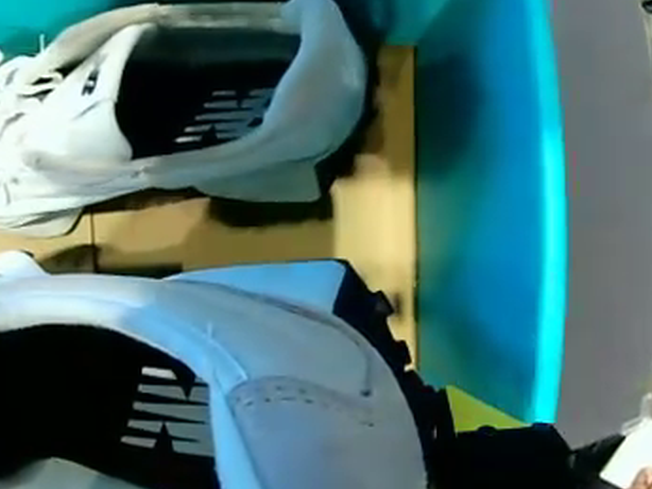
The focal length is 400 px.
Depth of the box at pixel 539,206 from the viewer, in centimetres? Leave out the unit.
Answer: 10.8
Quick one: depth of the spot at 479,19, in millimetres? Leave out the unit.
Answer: 137
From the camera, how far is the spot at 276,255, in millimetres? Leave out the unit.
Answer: 238
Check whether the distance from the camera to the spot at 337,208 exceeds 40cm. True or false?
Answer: false
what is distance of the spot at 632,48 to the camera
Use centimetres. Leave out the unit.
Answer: 24.5
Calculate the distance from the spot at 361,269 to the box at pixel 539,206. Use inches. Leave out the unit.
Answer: 5.6
